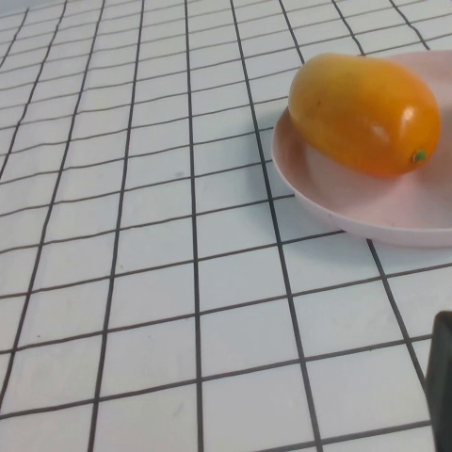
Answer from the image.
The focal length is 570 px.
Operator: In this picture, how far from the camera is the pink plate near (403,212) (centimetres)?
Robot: 30.7 centimetres
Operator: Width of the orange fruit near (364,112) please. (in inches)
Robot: 2.5 inches
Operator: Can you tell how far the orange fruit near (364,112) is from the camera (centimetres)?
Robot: 29.7 centimetres
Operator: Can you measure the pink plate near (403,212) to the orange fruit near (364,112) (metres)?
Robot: 0.057 metres
